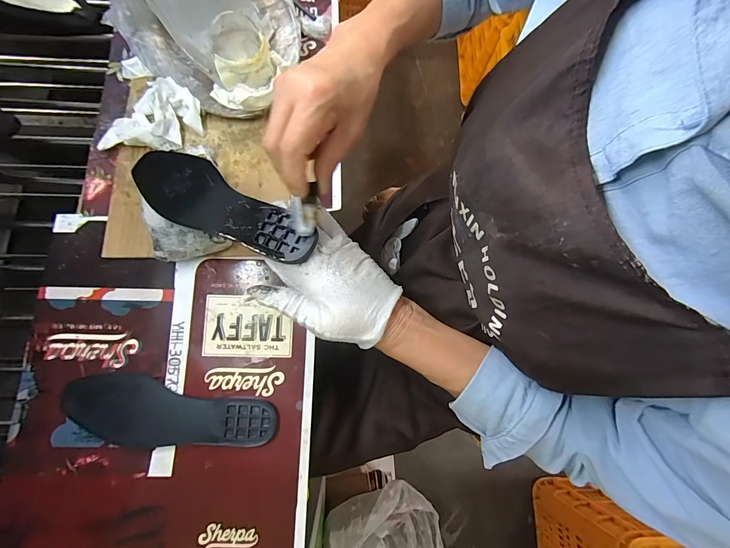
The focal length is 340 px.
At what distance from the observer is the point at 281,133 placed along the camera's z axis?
9.44 inches

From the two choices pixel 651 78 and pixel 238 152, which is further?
pixel 238 152

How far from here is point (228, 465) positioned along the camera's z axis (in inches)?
14.49

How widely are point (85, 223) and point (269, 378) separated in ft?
0.998

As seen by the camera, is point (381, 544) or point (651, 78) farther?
point (381, 544)

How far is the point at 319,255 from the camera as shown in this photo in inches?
12.28

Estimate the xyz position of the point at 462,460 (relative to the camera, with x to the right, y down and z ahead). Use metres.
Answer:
(0.331, 0.636, 1.143)

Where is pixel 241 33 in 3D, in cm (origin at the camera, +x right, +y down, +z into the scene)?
(-16.4, -31.9, 44.5)

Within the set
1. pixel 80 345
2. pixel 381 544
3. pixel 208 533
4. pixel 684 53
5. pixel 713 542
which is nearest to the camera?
pixel 684 53

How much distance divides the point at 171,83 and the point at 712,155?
0.531 metres

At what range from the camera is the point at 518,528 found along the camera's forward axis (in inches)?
43.41

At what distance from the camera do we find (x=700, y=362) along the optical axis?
14.3 cm

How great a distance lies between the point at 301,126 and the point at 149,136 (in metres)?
0.303

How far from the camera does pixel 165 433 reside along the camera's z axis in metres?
0.371

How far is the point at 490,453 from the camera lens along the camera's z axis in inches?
12.49

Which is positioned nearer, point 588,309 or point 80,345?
point 588,309

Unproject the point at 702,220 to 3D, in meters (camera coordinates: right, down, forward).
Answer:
(0.136, -0.022, 0.135)

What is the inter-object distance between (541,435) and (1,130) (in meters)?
0.698

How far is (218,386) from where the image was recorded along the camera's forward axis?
1.277ft

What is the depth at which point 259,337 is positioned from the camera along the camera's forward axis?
15.86 inches

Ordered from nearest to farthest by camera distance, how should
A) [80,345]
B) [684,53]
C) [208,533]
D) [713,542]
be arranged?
[684,53] < [713,542] < [208,533] < [80,345]

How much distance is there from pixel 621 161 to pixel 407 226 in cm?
27.3

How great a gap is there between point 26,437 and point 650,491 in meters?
0.577
